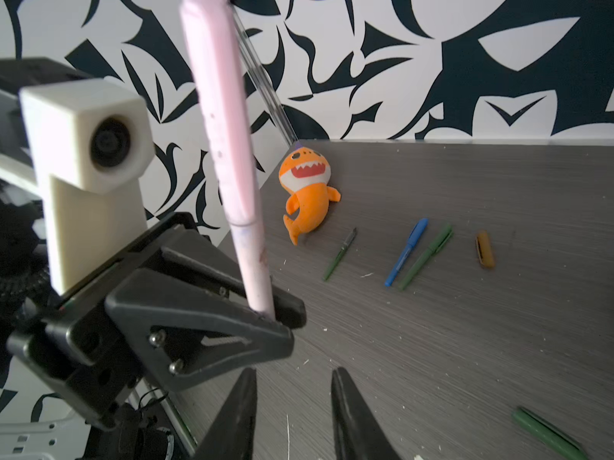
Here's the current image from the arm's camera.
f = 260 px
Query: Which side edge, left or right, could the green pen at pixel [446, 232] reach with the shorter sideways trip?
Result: Right
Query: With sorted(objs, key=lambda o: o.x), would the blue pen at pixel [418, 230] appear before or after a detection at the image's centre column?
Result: After
